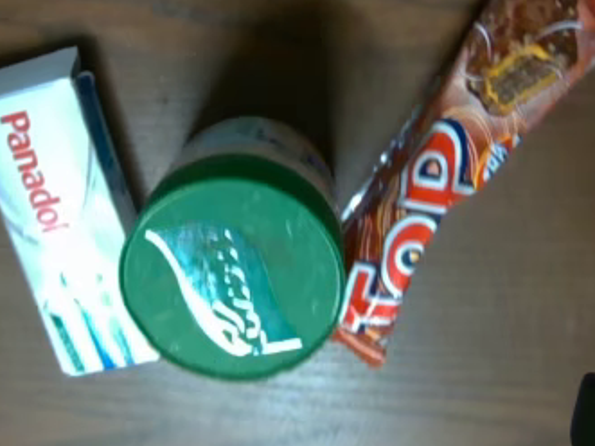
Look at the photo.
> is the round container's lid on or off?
The lid is on.
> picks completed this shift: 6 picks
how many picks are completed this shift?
6 picks
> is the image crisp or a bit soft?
a bit soft and blurry
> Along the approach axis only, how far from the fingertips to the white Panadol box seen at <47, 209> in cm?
13.4
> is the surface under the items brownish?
yes, it's brownish
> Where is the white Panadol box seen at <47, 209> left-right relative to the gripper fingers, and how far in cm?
8.4 left
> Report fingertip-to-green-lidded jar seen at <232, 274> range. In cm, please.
7.1
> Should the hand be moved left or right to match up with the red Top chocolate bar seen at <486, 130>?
right
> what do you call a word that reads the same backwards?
a palindrome
